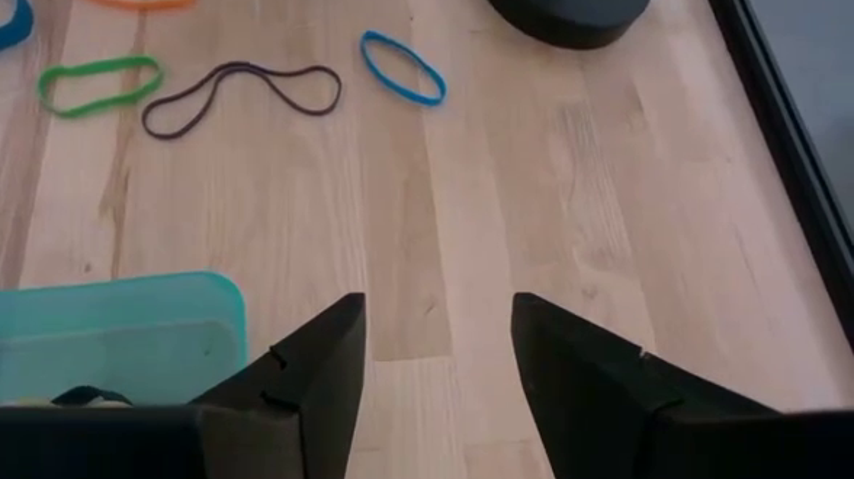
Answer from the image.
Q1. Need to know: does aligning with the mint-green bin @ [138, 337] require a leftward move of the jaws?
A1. yes

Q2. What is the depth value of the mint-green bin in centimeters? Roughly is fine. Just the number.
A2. 25

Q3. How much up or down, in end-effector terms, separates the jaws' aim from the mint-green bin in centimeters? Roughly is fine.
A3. 8 down

